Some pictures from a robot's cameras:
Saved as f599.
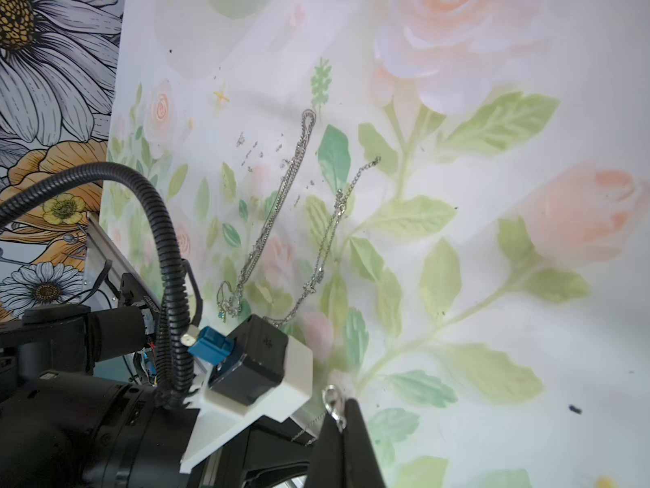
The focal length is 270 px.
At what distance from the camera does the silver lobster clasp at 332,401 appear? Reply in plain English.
In camera coordinates, the silver lobster clasp at 332,401 has a depth of 88 millimetres.

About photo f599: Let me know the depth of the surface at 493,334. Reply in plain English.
The camera is separated from the surface at 493,334 by 157 millimetres.

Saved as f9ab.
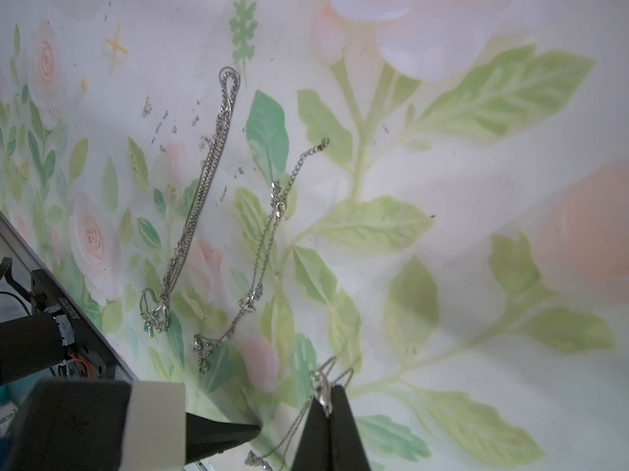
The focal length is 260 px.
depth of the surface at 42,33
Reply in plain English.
The camera is separated from the surface at 42,33 by 299 millimetres.

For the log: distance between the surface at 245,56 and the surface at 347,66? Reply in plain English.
Straight-line distance, the surface at 245,56 to the surface at 347,66: 70 millimetres.

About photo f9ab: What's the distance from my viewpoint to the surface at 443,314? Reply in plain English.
Measured from the camera, the surface at 443,314 is 122 millimetres away.

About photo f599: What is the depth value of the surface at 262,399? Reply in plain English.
The depth of the surface at 262,399 is 142 millimetres.

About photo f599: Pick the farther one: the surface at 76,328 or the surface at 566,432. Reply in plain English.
Of the two, the surface at 76,328 and the surface at 566,432, the farther is the surface at 76,328.

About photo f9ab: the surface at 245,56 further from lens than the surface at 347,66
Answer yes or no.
Yes

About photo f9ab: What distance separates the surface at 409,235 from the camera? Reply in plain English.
The camera sees the surface at 409,235 at a depth of 127 millimetres.

